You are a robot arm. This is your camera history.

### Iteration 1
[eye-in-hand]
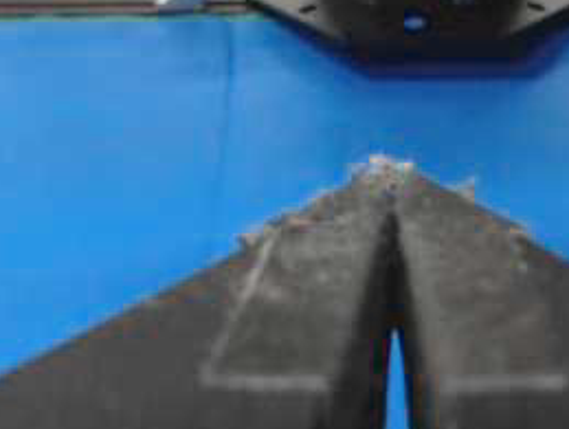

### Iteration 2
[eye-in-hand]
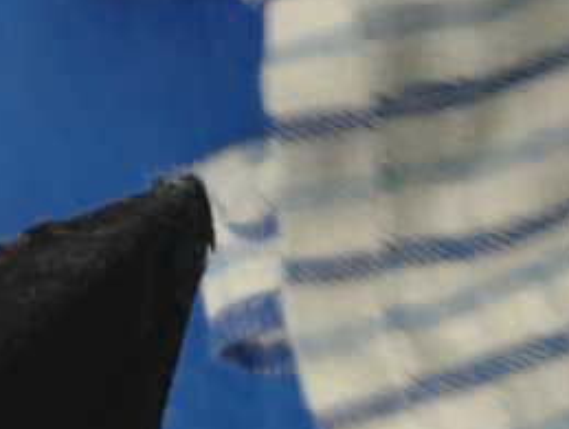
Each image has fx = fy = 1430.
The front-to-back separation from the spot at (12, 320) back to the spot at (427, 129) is 0.11m.
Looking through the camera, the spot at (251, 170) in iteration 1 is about 0.69m away.
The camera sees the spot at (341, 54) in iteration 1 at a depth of 0.78m.
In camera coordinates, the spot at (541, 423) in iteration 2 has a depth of 0.22m.
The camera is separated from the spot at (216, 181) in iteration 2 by 0.24m.
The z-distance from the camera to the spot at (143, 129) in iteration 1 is 0.73m.
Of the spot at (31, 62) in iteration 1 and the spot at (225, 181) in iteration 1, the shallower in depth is the spot at (225, 181) in iteration 1.
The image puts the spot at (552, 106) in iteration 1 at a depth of 0.73m.
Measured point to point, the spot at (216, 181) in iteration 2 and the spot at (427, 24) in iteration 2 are 0.05m apart.
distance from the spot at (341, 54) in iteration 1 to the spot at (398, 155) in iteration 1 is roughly 0.10m
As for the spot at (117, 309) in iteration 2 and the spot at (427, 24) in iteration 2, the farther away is the spot at (427, 24) in iteration 2.
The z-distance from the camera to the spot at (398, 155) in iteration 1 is 0.70m.
